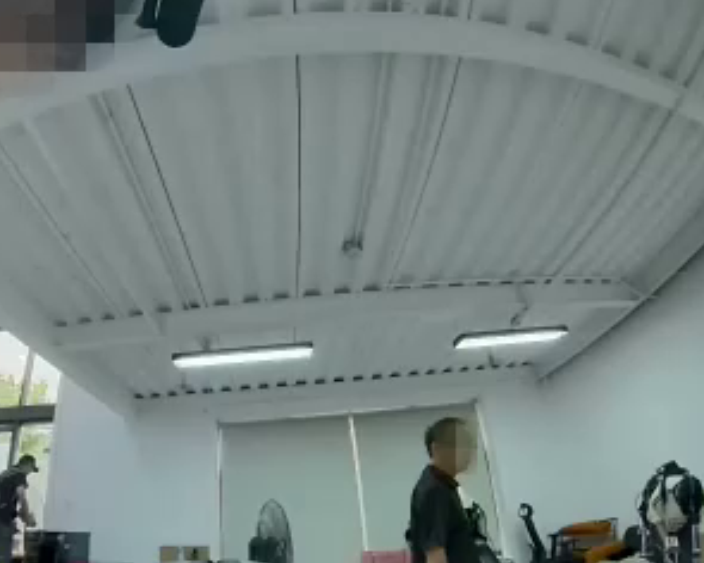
Measured from the camera, the spot at pixel (139, 177) is 1.7 meters away.
The range offset of the spot at pixel (79, 518) beyond the spot at pixel (99, 84) is 1.6 meters.
In the real scene, the spot at pixel (430, 113) and the spot at pixel (139, 177) are separated by 1.5 meters, point to point.
The camera's distance to the spot at pixel (63, 311) comes out to 2.2 meters.
